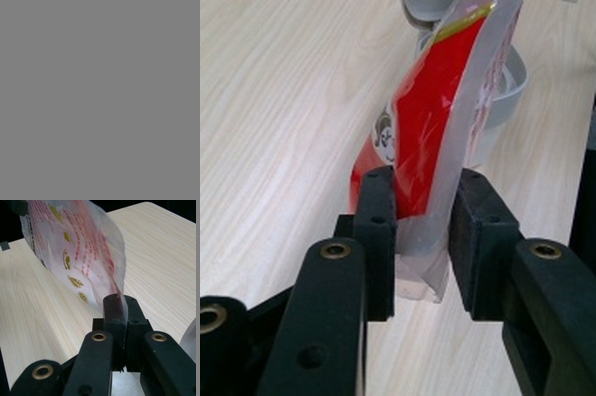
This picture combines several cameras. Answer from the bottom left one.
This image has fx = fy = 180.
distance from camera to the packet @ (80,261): 14 centimeters
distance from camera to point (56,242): 16 centimeters
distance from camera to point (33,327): 32 centimeters
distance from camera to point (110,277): 11 centimeters
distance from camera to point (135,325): 8 centimeters
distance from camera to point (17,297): 37 centimeters
